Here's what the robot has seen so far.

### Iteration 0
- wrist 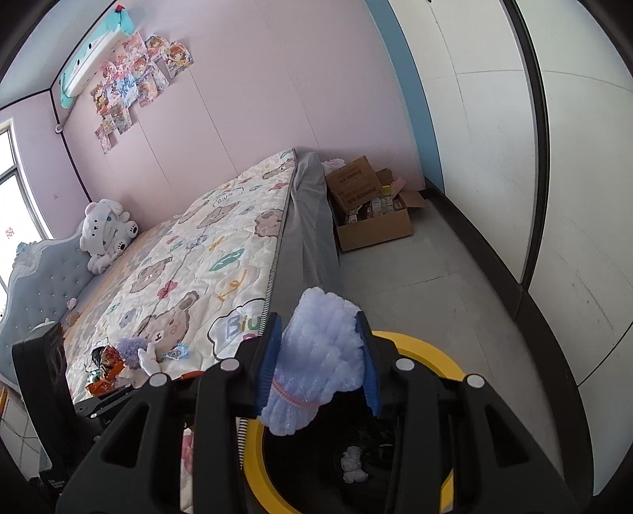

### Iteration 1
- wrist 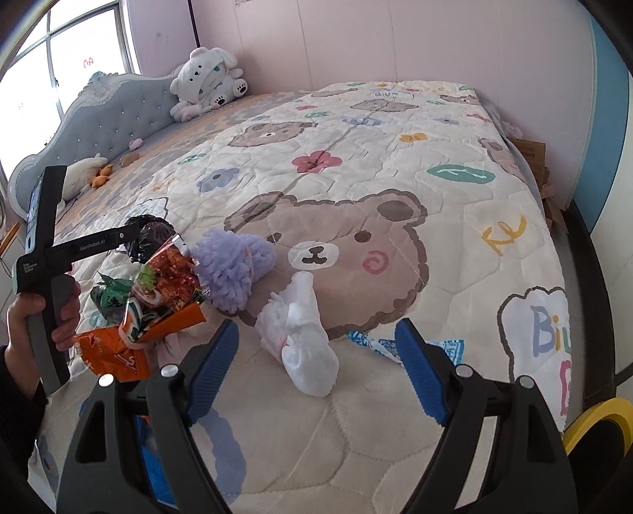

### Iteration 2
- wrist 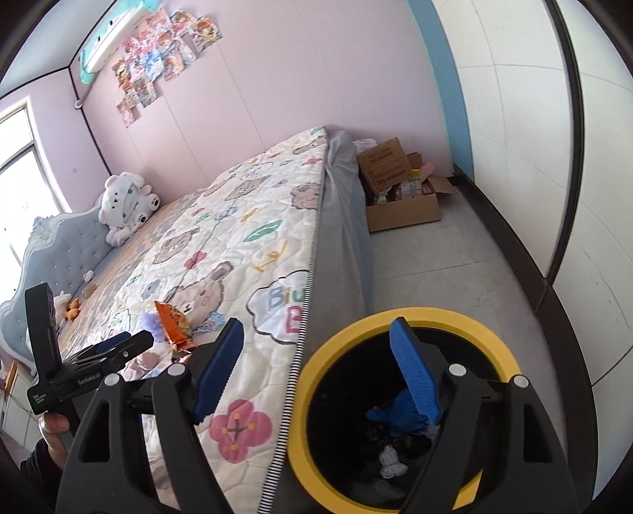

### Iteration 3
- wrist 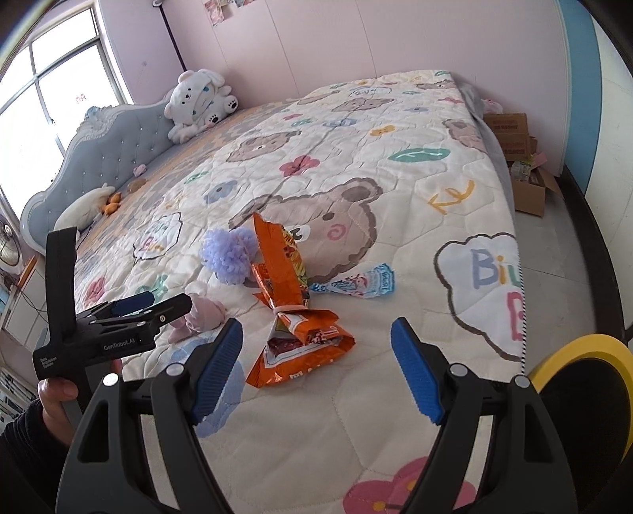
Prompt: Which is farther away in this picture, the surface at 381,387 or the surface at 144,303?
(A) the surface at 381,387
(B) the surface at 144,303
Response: B

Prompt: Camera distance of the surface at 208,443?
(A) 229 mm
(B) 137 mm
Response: B

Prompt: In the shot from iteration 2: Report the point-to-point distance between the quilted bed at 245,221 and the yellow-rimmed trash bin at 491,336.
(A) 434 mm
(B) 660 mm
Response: B

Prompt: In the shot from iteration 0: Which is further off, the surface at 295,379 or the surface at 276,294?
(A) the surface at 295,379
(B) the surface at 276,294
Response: B

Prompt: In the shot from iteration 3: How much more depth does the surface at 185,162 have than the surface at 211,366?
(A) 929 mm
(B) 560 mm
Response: A

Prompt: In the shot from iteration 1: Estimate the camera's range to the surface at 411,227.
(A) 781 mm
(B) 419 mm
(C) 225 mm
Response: C

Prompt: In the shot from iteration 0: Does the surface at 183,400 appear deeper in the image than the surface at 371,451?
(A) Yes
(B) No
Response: B

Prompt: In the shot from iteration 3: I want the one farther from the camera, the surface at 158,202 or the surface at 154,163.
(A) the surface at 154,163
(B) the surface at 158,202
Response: A

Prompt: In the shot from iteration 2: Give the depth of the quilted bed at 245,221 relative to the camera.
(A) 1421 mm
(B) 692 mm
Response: B

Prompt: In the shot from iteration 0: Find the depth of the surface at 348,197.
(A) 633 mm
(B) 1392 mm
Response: B

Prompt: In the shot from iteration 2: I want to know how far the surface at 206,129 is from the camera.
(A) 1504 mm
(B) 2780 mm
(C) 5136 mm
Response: A

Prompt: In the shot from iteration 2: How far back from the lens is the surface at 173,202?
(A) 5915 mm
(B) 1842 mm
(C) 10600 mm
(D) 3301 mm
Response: B

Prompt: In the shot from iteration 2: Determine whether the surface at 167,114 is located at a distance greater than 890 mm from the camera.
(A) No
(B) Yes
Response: B

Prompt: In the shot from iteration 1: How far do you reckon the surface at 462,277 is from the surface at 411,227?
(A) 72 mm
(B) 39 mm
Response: A

